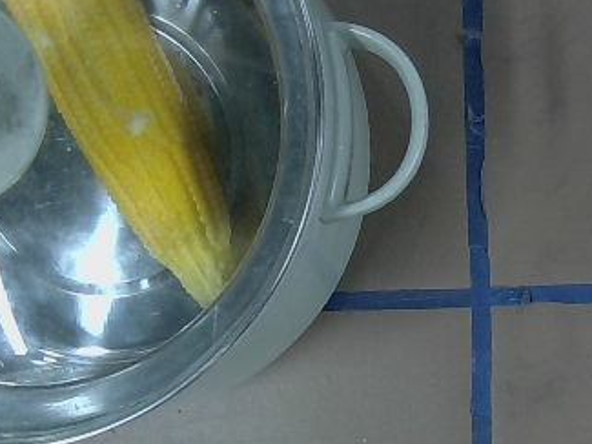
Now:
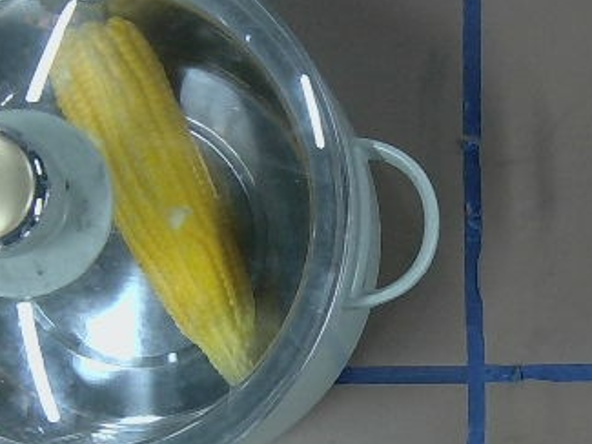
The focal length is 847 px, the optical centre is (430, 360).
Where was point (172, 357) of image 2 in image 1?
[144, 282]
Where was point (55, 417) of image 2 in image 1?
[19, 349]
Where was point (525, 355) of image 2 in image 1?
[534, 275]
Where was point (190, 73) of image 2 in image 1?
out of view
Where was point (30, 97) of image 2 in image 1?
out of view
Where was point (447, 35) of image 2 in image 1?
out of view
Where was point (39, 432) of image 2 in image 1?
out of view
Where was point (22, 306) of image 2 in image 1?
out of view
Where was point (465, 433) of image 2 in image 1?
[469, 362]
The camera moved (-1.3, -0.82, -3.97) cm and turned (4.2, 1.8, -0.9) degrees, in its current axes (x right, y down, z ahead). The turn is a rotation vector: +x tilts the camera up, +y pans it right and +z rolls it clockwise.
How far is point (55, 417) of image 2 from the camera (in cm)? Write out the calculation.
Same point in image 1: (19, 349)
Lens distortion: small
Corrected for the turn = (19, 349) rotated by (-4.2, -1.8, 0.9) degrees = (-15, 405)
Shift in x = -15 - 55 = -70 px
Pixels from centre = -15 - 430 = -445 px
Depth = (focal length * move right - pixels from centre * move ahead) / shift = (847 * (-1.3) - (-445) * (-3.97)) / (-70) = (-1101.1 - 1766.65) / (-70) = -2867.75 / (-70) = 41.0 cm
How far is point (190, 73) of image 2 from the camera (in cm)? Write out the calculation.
Same point in image 1: out of view, so can't triangulate
Depth by eye ~ 41.4 cm
